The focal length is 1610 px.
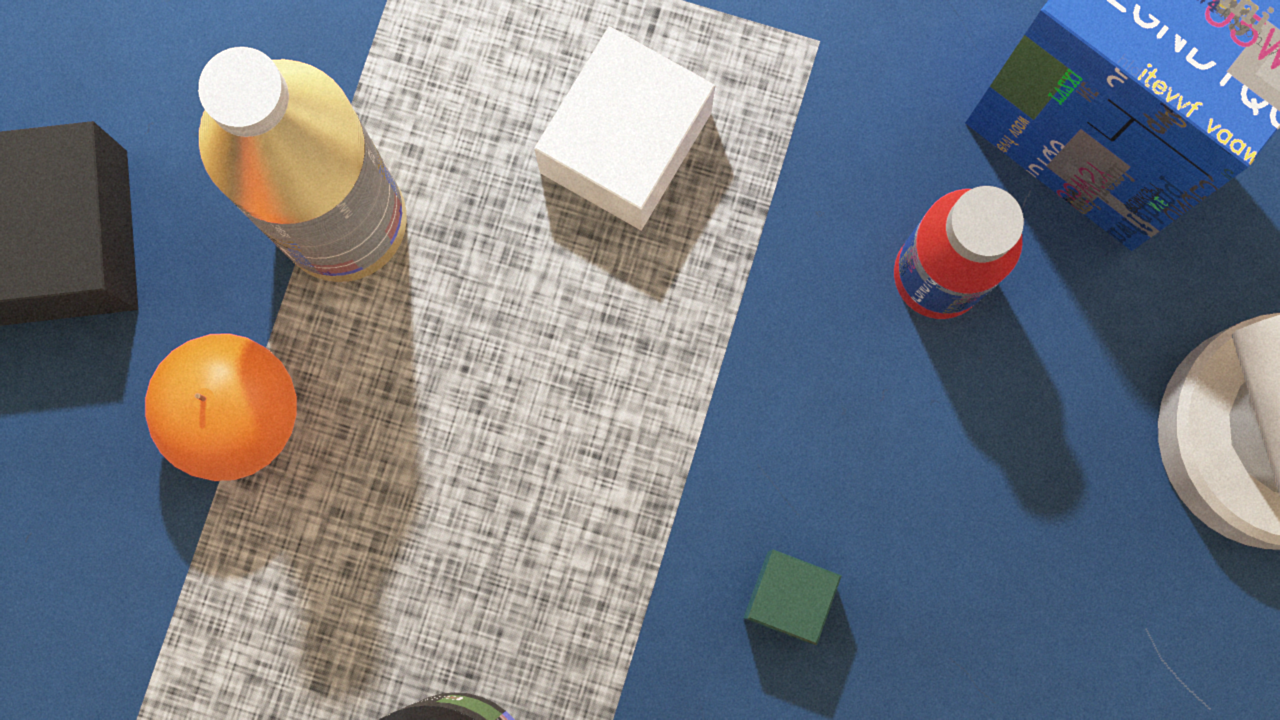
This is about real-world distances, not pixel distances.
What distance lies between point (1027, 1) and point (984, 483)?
0.242m

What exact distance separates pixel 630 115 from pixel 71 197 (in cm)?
25.8

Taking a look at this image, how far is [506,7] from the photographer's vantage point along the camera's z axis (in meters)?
0.801

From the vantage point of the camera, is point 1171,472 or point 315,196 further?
point 1171,472

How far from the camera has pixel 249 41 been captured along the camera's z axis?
799 mm

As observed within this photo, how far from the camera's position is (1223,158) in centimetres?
64.0

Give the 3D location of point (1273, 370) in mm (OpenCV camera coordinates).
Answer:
(258, 4, 655)

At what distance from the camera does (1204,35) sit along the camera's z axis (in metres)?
0.639

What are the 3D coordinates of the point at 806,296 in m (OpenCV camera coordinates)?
(0.081, -0.031, 0.780)

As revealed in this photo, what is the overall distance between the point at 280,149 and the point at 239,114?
0.032 meters

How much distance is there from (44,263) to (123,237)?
0.152 feet

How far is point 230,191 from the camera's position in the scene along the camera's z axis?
2.094 ft

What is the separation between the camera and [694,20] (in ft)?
2.625

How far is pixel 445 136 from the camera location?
79.1 cm

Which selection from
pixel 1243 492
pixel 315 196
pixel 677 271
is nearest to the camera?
pixel 315 196

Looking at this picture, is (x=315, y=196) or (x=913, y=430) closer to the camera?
(x=315, y=196)

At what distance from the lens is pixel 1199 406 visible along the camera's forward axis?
2.415 ft
